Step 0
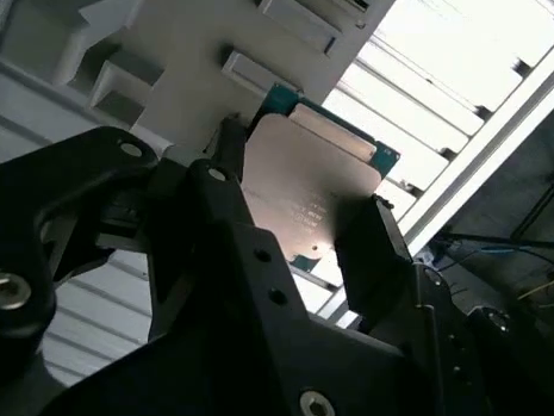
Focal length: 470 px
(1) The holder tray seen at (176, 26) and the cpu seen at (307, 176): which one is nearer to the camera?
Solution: The cpu
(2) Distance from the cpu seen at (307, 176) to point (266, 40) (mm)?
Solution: 206mm
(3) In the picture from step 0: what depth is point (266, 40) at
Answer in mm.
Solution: 319mm
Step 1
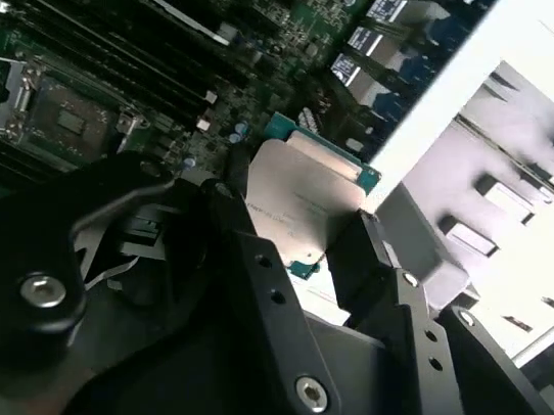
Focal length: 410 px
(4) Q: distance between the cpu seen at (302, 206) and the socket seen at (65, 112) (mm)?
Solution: 243mm
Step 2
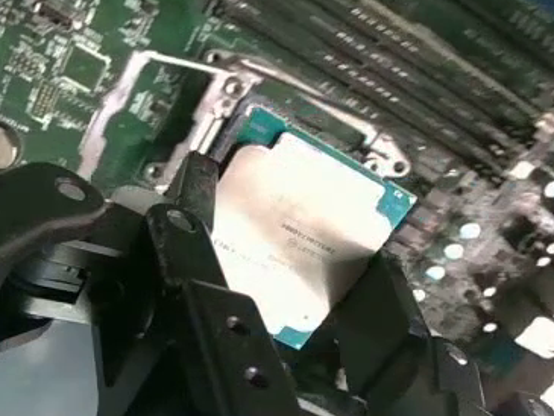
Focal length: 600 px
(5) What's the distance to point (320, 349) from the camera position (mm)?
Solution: 315mm
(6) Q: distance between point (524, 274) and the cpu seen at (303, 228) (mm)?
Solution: 202mm
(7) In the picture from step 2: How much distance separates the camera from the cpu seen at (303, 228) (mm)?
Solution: 145mm
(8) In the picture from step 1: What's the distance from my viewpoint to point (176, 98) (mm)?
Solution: 303mm
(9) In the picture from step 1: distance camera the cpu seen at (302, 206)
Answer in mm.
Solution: 144mm
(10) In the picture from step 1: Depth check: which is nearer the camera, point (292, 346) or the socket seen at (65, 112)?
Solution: Point (292, 346)
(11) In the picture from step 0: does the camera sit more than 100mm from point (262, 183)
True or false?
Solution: True
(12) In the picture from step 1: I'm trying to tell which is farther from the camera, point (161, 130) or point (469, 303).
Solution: Point (469, 303)
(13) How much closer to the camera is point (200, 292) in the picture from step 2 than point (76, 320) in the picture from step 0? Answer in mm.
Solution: 365mm
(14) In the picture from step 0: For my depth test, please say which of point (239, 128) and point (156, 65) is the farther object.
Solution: Point (156, 65)
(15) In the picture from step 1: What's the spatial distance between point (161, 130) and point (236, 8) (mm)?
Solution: 105mm
